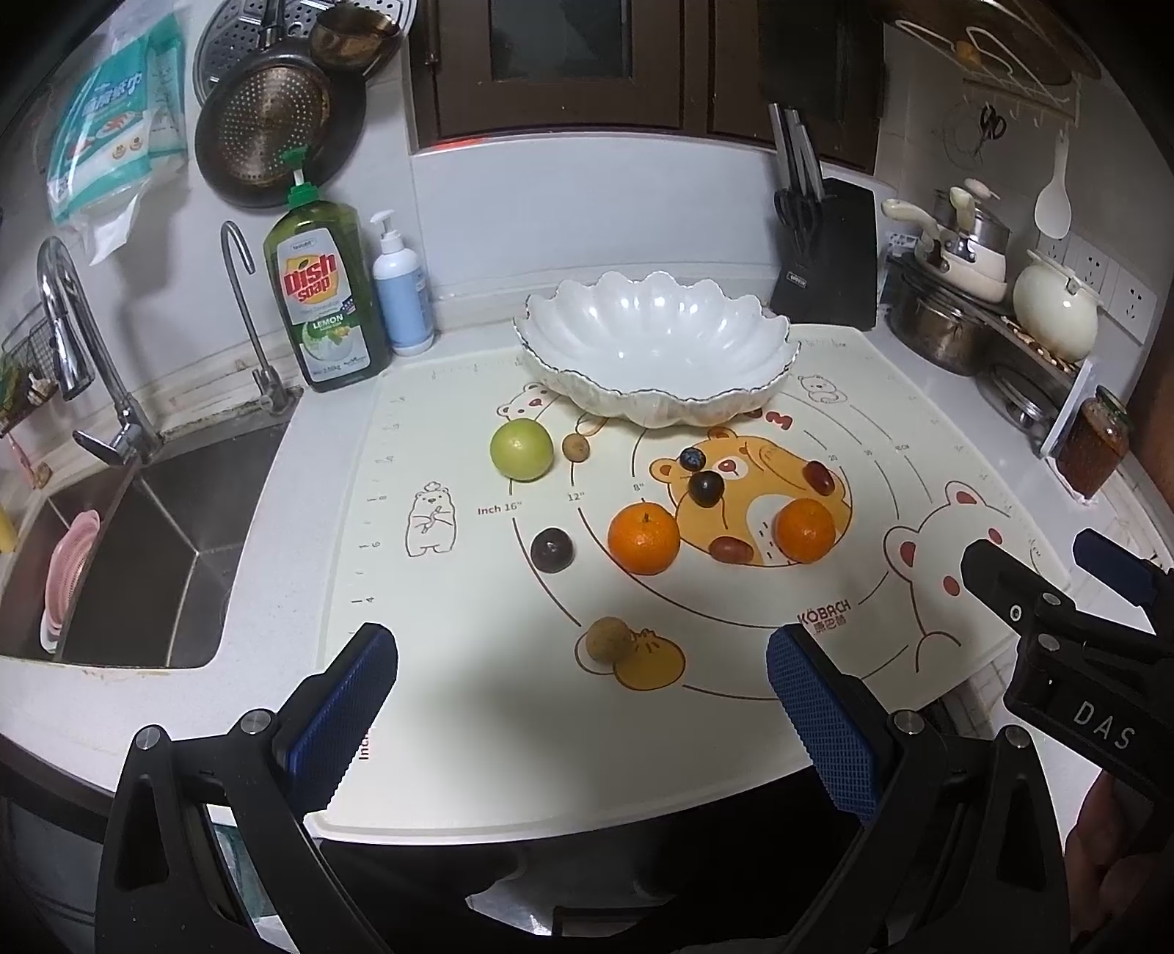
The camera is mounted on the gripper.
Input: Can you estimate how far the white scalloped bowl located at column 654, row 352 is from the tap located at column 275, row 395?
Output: 47.4cm
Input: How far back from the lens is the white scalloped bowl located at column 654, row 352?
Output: 49.4cm
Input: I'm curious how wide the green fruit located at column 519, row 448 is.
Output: 4.8cm
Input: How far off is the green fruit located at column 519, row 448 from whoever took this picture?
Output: 33.2cm
